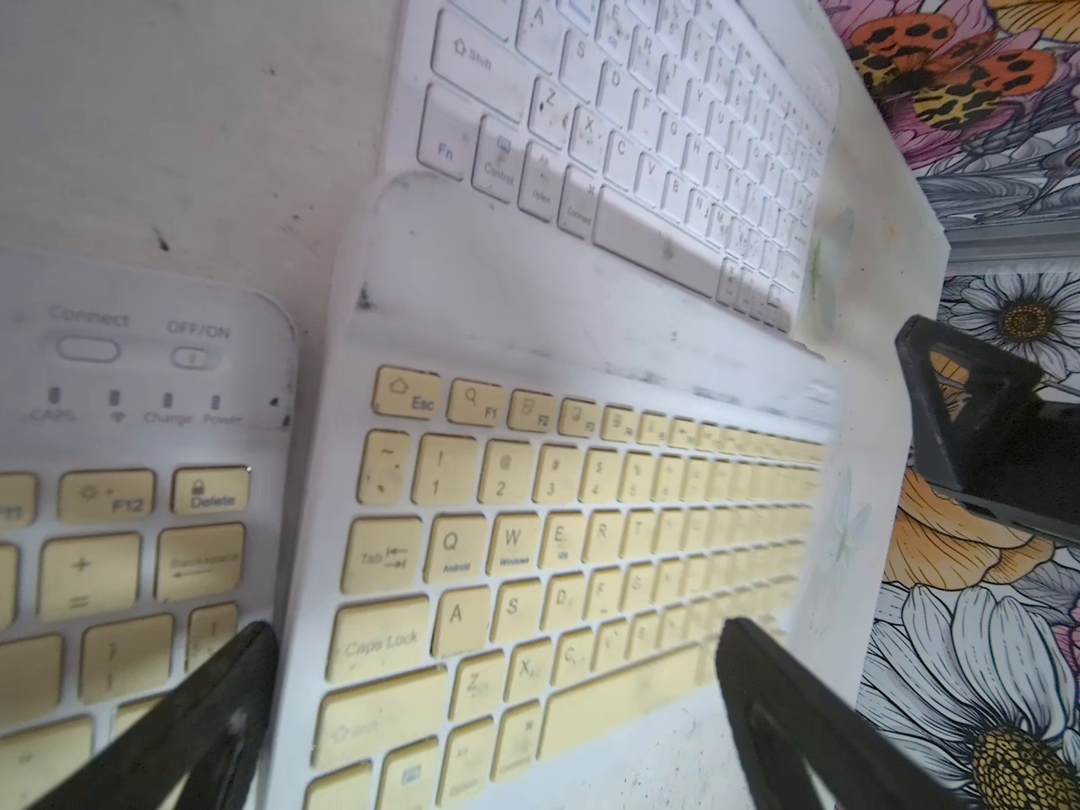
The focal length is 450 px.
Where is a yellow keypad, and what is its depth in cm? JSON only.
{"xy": [570, 532], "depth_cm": 12.6}
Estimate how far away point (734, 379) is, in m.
0.17
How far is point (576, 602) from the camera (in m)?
0.13
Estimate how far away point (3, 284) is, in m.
0.07
